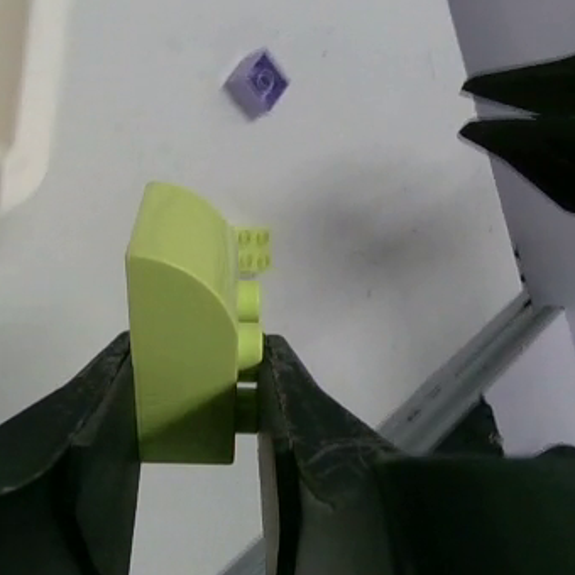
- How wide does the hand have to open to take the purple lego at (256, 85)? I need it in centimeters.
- 3.9 centimeters
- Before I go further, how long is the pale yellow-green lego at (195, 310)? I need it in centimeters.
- 5.4 centimeters
